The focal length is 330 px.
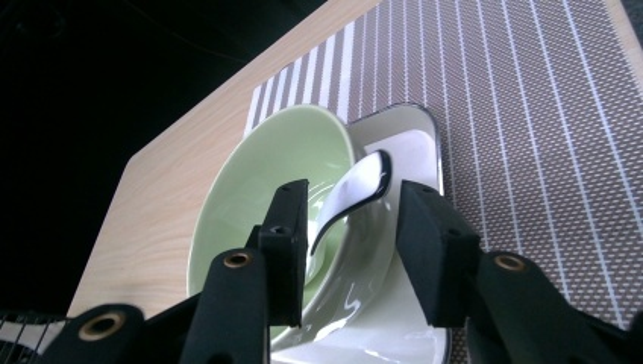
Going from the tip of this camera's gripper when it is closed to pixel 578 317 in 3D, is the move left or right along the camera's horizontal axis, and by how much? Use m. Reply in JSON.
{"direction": "right", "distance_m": 0.033}

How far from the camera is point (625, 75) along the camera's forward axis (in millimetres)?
134

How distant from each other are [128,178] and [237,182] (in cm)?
60.1

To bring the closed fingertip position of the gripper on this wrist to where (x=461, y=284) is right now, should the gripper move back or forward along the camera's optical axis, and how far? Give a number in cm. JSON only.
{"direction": "back", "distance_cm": 3.9}

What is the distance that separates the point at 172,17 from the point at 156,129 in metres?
0.47

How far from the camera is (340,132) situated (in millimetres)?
144

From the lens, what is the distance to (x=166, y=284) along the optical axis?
0.36 metres

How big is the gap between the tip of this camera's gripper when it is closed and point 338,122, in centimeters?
4.3

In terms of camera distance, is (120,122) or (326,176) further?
(120,122)

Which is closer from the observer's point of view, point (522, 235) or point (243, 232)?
point (522, 235)

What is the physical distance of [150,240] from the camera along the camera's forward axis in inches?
17.57

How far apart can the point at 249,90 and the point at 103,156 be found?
1.11 m

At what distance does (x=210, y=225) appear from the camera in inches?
7.88

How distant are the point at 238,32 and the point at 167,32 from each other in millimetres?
302

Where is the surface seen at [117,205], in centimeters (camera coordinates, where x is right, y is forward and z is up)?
(-41.0, 66.0, -4.8)

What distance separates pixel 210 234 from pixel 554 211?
17.6cm

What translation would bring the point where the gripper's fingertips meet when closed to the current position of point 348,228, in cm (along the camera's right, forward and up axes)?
(0.1, 0.2, -1.0)

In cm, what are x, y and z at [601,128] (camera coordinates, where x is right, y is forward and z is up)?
(11.4, 13.3, 2.2)

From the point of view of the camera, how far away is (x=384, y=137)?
209mm

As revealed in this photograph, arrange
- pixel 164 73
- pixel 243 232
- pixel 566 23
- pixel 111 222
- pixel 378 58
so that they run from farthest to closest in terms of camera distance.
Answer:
pixel 164 73
pixel 111 222
pixel 378 58
pixel 243 232
pixel 566 23

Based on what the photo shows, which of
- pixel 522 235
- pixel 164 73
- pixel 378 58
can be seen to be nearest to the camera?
pixel 522 235

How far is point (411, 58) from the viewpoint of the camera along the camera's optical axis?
226 mm

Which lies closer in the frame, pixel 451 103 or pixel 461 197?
pixel 461 197

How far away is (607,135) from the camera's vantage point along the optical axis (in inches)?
5.16

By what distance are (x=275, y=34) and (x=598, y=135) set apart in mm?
1617

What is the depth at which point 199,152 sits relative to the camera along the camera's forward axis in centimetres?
44.4

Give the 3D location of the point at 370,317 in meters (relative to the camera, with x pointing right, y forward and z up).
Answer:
(0.026, 0.169, -0.070)
